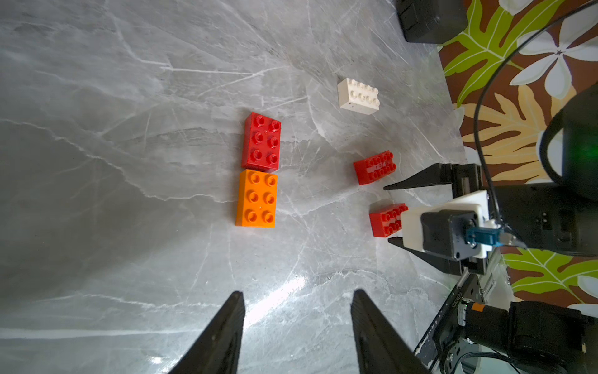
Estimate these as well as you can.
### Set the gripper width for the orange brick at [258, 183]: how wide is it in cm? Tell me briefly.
3.4cm or so.

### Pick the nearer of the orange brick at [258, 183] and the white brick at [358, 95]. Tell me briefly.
Closer: the orange brick

